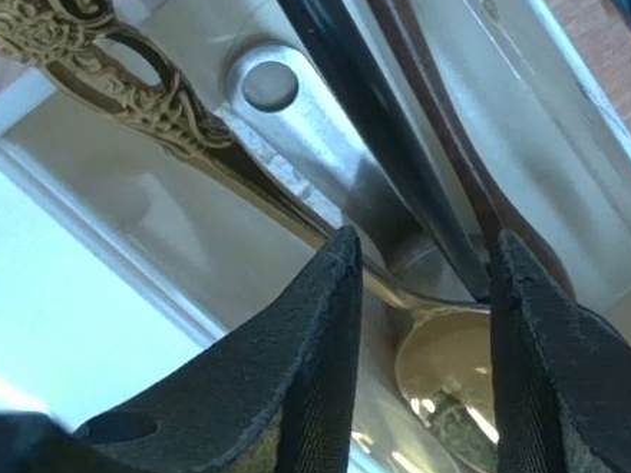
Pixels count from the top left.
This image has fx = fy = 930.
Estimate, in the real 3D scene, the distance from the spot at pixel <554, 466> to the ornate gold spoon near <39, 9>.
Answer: 9.5 cm.
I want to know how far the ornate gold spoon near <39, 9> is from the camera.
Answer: 13.2 cm.
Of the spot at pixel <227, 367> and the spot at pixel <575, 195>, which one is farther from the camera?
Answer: The spot at pixel <575, 195>.
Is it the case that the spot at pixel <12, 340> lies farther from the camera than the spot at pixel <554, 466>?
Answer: Yes.
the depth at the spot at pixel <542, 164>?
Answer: 23.3 cm.
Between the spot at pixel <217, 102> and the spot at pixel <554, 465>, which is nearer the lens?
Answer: The spot at pixel <554, 465>.
